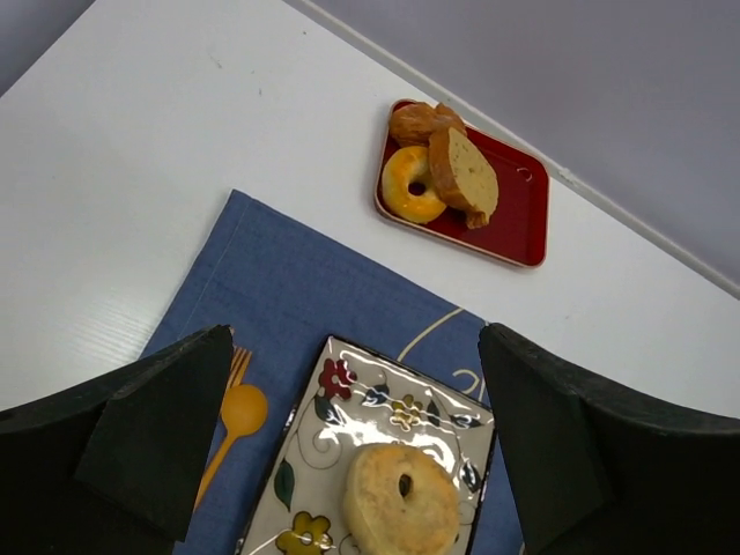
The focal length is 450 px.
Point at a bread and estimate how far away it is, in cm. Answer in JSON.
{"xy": [466, 184], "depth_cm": 50.9}
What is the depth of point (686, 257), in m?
0.71
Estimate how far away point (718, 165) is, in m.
0.58
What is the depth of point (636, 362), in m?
0.61
